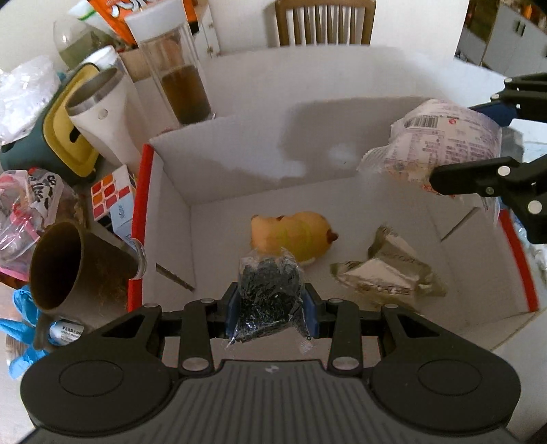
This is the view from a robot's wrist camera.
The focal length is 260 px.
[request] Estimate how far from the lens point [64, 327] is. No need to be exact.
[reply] 21 centimeters from the camera.
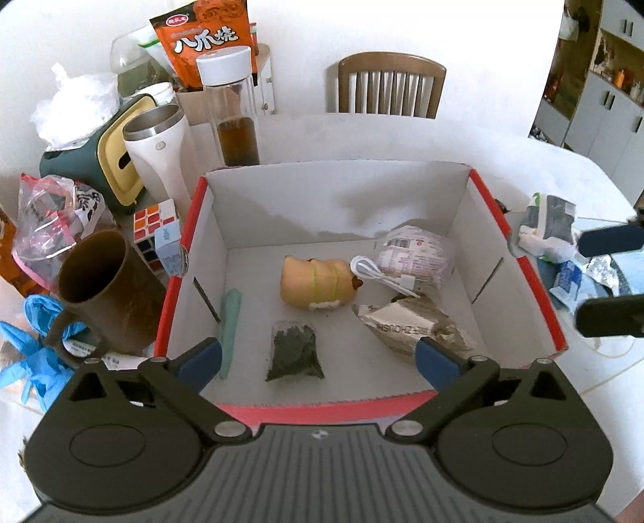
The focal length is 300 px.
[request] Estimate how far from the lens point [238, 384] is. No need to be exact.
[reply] 25 centimeters from the camera.
